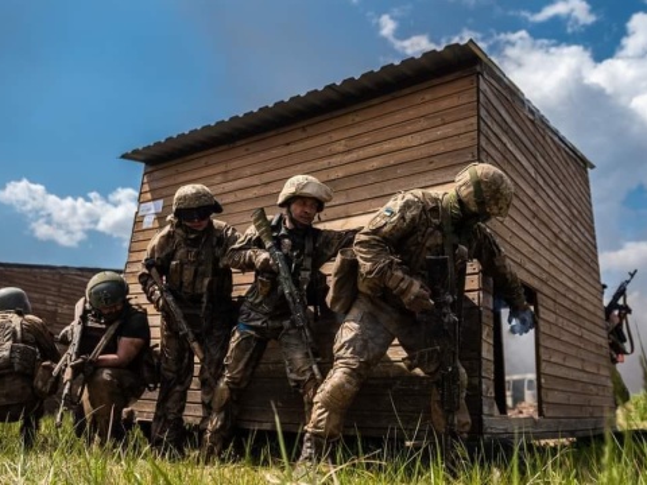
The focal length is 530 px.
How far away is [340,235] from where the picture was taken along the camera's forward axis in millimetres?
5003

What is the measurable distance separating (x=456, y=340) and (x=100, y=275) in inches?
148

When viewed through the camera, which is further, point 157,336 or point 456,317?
point 157,336

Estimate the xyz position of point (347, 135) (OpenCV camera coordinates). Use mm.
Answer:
(297, -1327, 6580)

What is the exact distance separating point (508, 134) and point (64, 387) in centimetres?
543

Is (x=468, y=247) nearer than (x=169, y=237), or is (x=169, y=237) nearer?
(x=468, y=247)

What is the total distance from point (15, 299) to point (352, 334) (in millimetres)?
4161

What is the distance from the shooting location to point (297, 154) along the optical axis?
7056mm

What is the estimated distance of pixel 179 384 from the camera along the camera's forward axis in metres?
5.51

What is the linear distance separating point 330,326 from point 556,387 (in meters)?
2.94

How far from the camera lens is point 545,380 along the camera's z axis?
6035mm

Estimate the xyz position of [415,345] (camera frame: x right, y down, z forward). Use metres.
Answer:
(0.72, 0.80, 4.08)

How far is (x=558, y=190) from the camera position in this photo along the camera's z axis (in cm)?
766

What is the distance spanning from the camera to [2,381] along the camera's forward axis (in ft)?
17.4

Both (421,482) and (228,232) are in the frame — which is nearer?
(421,482)

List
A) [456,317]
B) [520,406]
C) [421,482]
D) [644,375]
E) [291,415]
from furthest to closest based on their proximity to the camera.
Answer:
[520,406]
[291,415]
[456,317]
[421,482]
[644,375]

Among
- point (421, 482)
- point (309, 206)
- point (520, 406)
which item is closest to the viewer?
point (421, 482)

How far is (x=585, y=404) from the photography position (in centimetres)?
722

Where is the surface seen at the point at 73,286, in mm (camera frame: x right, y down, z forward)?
(-6825, 1197, 15007)

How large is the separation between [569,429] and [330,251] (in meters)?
4.15

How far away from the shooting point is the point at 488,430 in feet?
15.6

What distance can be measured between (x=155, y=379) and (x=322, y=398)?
247 cm

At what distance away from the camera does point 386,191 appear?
235 inches
